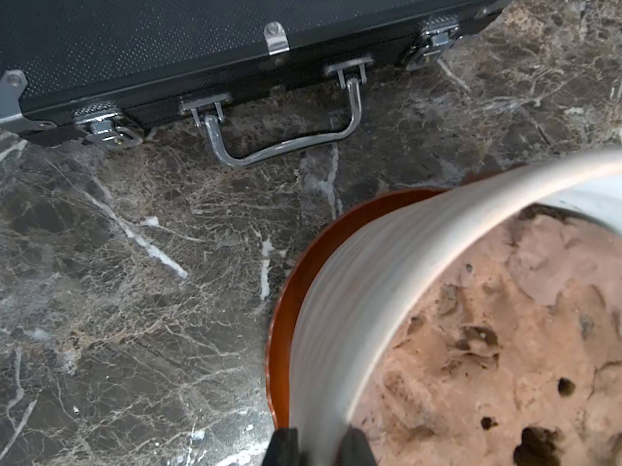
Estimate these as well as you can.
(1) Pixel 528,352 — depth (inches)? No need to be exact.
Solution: 5 inches.
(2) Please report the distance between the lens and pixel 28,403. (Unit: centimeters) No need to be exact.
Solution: 24 centimeters.
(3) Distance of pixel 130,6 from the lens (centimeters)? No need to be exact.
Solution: 19 centimeters.
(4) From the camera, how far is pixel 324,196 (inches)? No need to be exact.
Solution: 10 inches.
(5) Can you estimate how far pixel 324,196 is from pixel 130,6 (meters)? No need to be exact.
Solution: 0.15 meters.
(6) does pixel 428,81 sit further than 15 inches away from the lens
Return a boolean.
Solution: False
